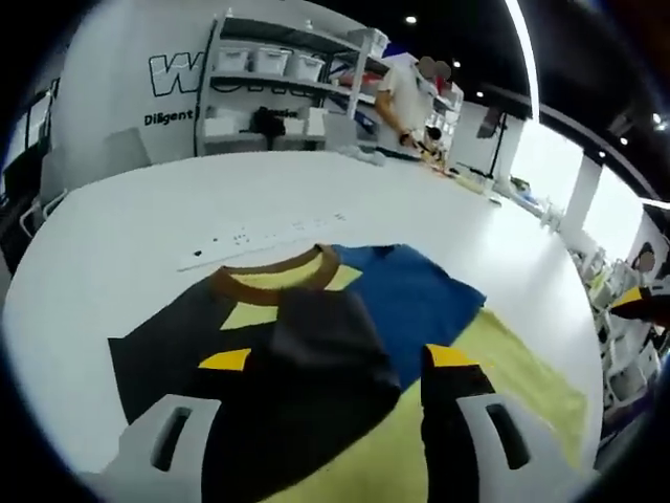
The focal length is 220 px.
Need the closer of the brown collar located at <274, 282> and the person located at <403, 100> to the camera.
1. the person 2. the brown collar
2.
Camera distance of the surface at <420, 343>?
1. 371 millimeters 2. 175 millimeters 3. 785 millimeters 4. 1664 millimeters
2.
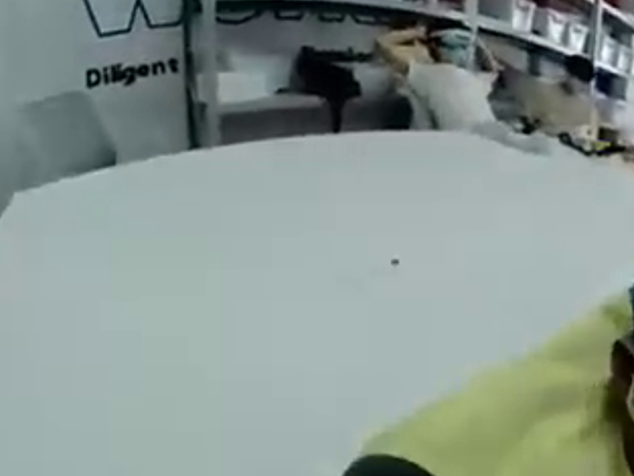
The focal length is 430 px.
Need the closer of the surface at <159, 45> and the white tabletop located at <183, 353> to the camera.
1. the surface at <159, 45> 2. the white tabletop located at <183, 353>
2.
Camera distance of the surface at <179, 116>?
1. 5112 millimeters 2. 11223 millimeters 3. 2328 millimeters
3.
